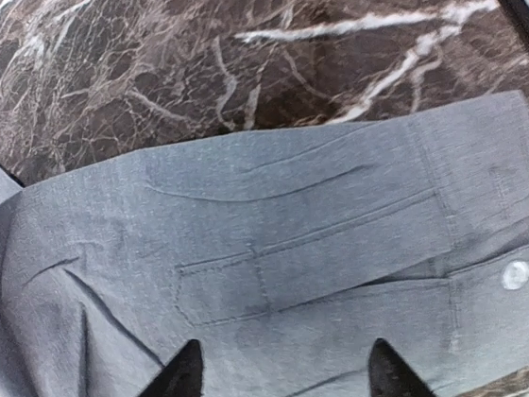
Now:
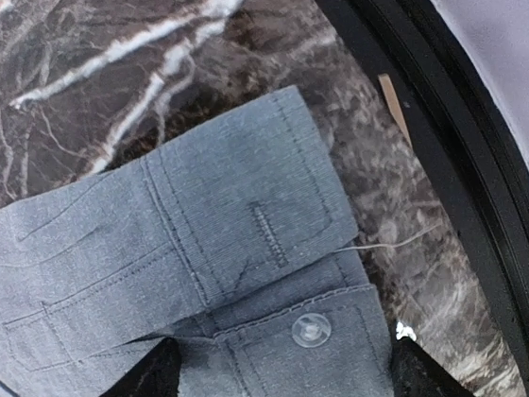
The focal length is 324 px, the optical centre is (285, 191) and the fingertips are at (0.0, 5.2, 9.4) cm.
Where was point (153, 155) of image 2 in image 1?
[423, 115]
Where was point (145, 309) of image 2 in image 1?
[395, 249]
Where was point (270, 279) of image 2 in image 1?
[499, 227]
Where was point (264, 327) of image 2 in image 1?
[486, 269]
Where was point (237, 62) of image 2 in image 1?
[471, 61]
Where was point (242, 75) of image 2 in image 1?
[475, 71]
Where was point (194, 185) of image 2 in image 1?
[456, 146]
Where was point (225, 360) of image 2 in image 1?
[449, 299]
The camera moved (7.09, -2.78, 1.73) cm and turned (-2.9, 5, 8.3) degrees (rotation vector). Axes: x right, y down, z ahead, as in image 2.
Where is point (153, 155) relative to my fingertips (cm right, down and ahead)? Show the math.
In image 1: (423, 115)
Lens distortion: too large to triangulate
Depth ≈ 8.7 cm
Right of the camera ≈ -3.8 cm
Down from the camera ≈ -1.0 cm
From the fingertips = (right, down, depth) - fingertips = (-3.8, -1.0, 8.7) - (0.0, 5.2, 9.4) = (-3.8, -6.2, -0.7) cm
If I closed now, would that point be between the fingertips? no
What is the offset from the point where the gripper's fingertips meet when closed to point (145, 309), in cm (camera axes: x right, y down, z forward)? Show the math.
In image 1: (395, 249)
Lens distortion: too large to triangulate
Depth ≈ 8.8 cm
Right of the camera ≈ -4.3 cm
Down from the camera ≈ 3.6 cm
From the fingertips = (right, down, depth) - fingertips = (-4.3, 3.6, 8.8) - (0.0, 5.2, 9.4) = (-4.3, -1.6, -0.6) cm
If I closed now, would that point be between the fingertips? maybe
